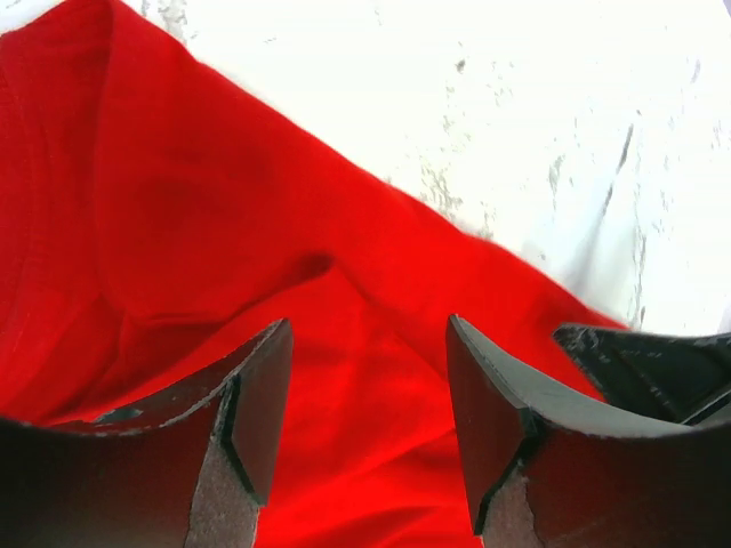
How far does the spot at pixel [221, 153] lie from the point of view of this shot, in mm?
Estimated at 191 millimetres.

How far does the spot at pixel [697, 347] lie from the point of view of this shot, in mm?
Estimated at 236 millimetres.

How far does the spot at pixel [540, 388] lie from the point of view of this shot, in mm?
Estimated at 89 millimetres.

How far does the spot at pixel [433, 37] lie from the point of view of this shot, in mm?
Estimated at 252 millimetres.

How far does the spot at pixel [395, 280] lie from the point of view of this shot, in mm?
Estimated at 247 millimetres.

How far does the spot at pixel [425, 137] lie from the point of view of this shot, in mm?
Estimated at 256 millimetres.

